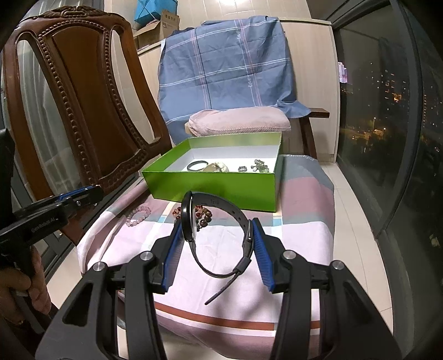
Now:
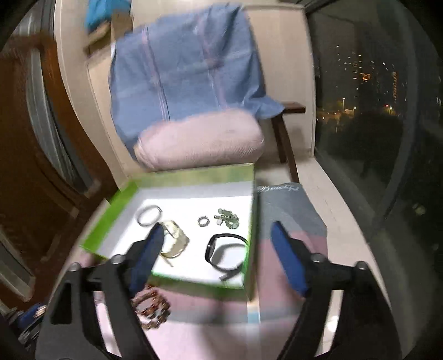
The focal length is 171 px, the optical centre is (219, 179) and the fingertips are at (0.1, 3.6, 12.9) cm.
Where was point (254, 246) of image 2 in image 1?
[279, 183]
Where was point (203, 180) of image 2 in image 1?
[243, 142]
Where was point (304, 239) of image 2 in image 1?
[315, 180]
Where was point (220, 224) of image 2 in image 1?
[255, 171]
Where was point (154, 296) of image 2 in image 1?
[200, 207]
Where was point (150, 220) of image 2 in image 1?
[199, 167]
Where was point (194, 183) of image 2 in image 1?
[236, 144]
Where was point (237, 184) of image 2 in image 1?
[268, 146]
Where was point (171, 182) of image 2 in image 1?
[218, 143]
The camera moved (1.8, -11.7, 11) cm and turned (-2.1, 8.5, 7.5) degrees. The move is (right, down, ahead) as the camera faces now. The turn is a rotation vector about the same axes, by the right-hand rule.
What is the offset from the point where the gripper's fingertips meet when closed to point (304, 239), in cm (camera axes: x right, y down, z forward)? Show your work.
In image 1: (315, 180)
Lens distortion: too large to triangulate
Estimated depth ≈ 21.5 cm
Right of the camera ≈ 12.4 cm
Down from the camera ≈ 8.6 cm
Offset = (right, down, depth) - fingertips = (12.4, 8.6, 21.5) - (0.1, 3.6, 12.9) = (12.3, 5.0, 8.6) cm
Between the fingers? no
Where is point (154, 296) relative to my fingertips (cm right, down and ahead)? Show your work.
In image 1: (200, 207)
Lens distortion: too large to triangulate
Estimated depth ≈ 18.6 cm
Right of the camera ≈ -9.1 cm
Down from the camera ≈ 16.4 cm
Offset = (right, down, depth) - fingertips = (-9.1, 16.4, 18.6) - (0.1, 3.6, 12.9) = (-9.2, 12.8, 5.7) cm
Between the fingers? no
